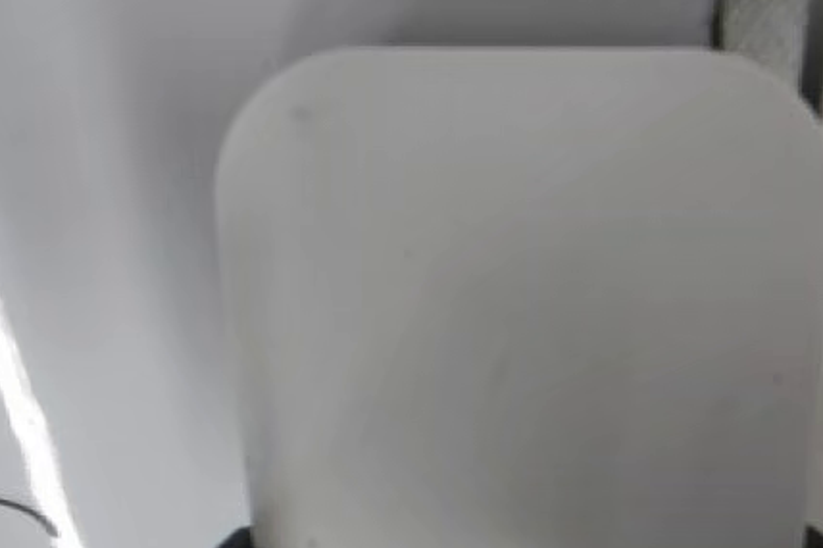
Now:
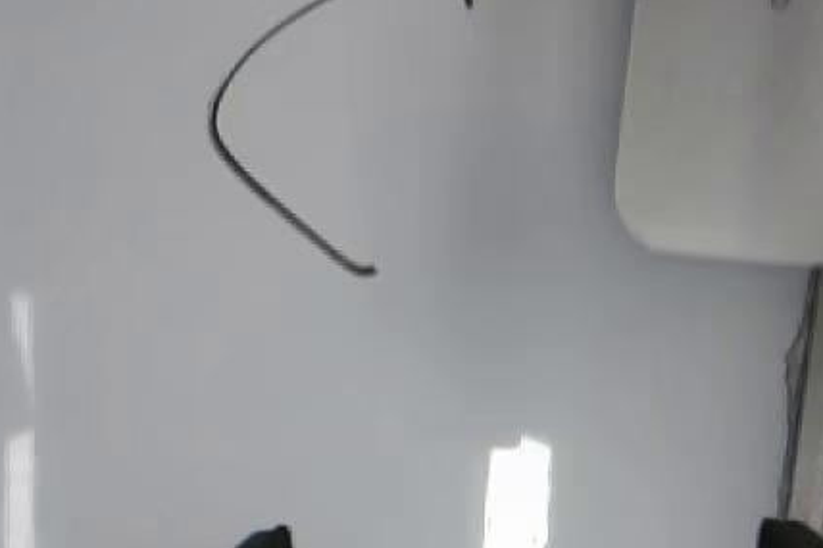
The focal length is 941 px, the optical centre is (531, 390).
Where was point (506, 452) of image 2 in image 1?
out of view
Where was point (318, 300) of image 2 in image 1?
out of view
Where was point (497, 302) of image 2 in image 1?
out of view
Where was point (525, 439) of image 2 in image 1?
out of view
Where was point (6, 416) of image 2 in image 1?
out of view
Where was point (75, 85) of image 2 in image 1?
out of view
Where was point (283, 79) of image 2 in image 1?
out of view
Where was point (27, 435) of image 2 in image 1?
out of view
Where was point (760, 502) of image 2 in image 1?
out of view
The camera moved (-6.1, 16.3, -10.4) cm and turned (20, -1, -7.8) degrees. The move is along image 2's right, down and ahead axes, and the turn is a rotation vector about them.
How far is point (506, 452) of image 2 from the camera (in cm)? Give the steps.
Match in image 1: out of view, so can't triangulate
Depth ≈ 26.2 cm
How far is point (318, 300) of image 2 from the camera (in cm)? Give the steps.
Match in image 1: out of view, so can't triangulate
Depth ≈ 26.3 cm
